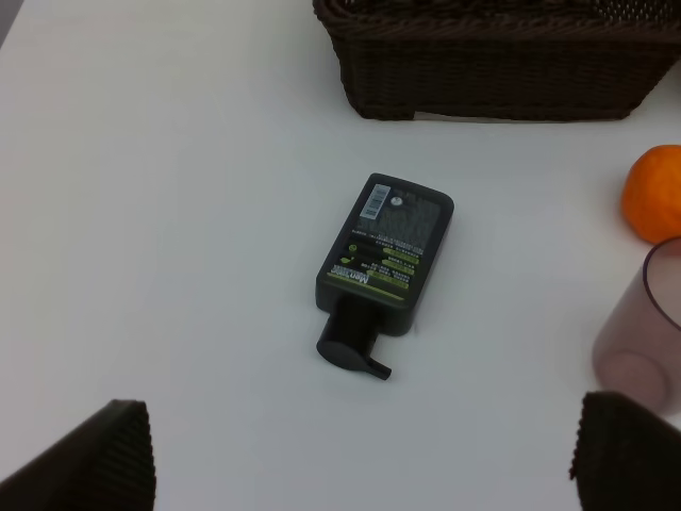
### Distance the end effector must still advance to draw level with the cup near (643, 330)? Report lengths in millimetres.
202 millimetres

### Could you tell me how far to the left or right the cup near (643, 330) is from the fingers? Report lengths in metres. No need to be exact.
right by 0.16 metres

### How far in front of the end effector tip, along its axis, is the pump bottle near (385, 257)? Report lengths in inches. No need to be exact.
11 inches

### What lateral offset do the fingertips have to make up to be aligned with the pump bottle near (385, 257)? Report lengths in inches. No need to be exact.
right by 1 inch

